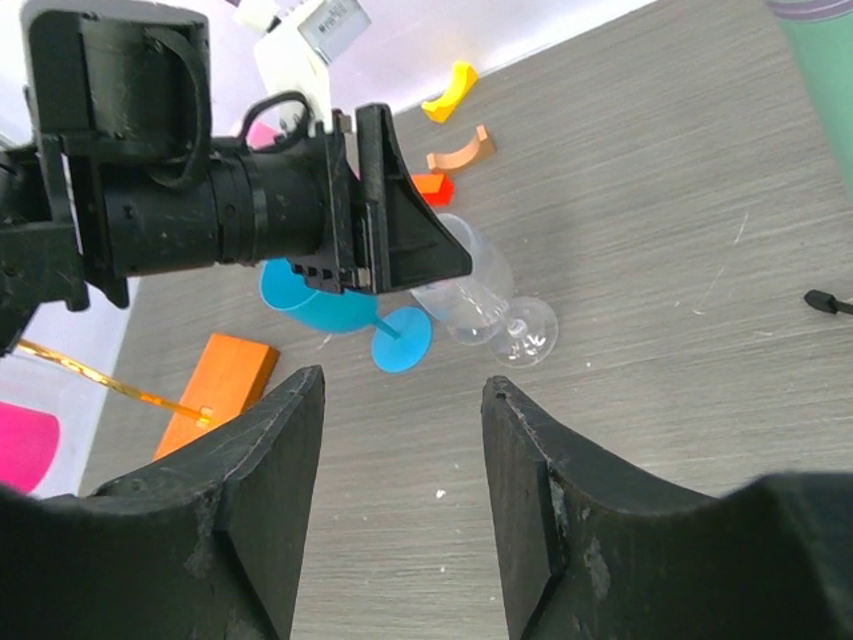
Euclidean distance to the blue cup at (335,314) from fingertips ... 344 mm.
fingertips → the small black tripod at (821,300) ... 386 mm.
